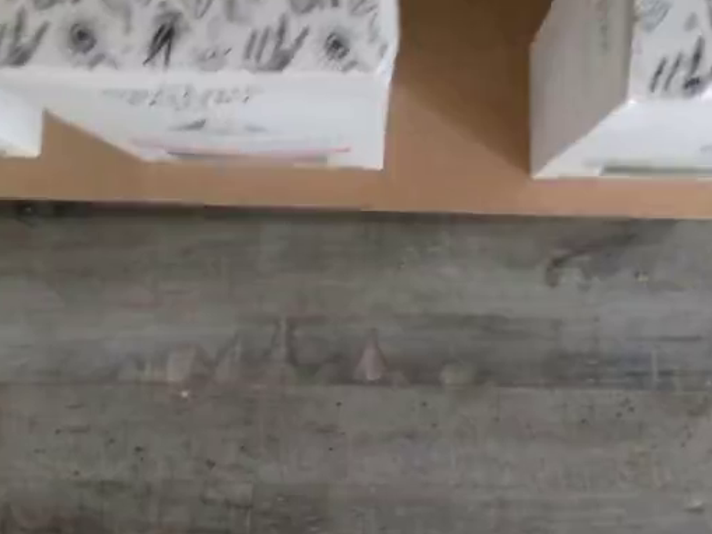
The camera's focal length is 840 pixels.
> How far off is the spot at pixel (x=97, y=112) from whoever took this picture in metres?
0.29
> Work out whether the spot at pixel (x=34, y=410) or the spot at pixel (x=460, y=23) is the more distant one.
spot at pixel (x=34, y=410)
> Can you tell if the spot at pixel (x=473, y=248) is more than 0.2 m away from the camera? Reply YES or NO.
YES.
> What is the depth value of the spot at pixel (x=223, y=496) in metres?
0.48
> Depth to the spot at pixel (x=297, y=403), please. Use metres.
0.48
